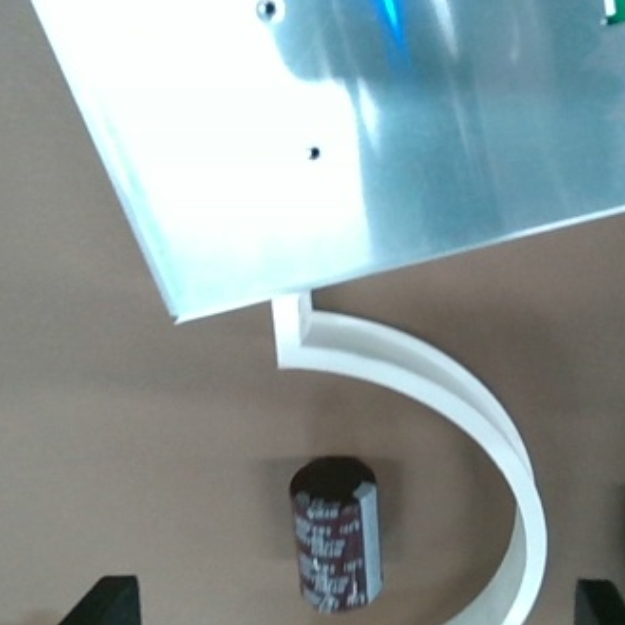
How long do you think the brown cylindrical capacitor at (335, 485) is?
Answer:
approximately 2.1 inches
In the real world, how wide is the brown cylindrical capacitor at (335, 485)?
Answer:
approximately 1.0 inches
